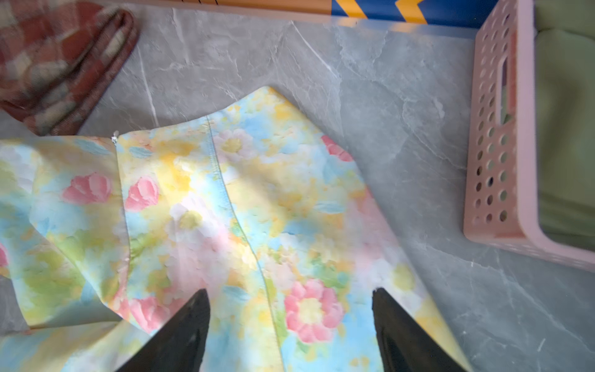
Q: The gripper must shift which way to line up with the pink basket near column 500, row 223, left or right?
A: right
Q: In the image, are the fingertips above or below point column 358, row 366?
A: above
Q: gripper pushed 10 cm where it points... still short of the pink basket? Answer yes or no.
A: no
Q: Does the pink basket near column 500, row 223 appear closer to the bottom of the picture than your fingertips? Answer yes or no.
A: no
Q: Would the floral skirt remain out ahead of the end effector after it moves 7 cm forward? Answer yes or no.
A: yes
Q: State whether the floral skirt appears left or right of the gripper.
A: left
